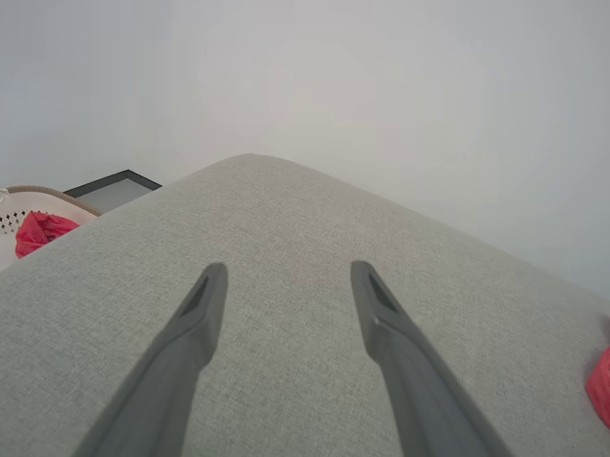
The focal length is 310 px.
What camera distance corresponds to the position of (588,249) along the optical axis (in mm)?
645

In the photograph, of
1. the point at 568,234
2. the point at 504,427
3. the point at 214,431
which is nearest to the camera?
the point at 214,431

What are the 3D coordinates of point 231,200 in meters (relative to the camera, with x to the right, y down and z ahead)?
(-0.085, -0.033, 0.358)

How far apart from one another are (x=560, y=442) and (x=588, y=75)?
58.2 centimetres

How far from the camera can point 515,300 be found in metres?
0.336

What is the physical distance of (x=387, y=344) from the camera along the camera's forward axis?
0.075 metres

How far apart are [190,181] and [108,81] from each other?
0.626m

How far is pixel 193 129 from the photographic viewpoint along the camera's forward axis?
826 millimetres

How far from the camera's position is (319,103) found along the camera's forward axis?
26.89 inches

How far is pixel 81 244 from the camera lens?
259 millimetres

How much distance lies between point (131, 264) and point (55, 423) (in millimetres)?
118

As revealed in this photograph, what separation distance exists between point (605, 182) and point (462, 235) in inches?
14.94

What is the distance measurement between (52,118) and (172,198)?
0.606 m

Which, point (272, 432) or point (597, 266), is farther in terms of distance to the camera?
point (597, 266)

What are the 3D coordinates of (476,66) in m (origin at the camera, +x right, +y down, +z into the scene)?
(0.309, -0.292, 0.557)

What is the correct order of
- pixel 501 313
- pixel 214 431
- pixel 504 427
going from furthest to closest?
pixel 501 313 > pixel 504 427 > pixel 214 431

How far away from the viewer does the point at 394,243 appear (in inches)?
14.39

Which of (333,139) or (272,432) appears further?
(333,139)

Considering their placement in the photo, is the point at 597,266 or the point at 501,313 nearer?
the point at 501,313

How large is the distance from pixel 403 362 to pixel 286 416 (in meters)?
0.155

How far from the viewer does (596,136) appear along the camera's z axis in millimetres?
549

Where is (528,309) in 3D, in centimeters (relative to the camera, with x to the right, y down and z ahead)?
(23.2, 8.4, 33.0)

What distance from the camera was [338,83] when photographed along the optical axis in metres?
0.650
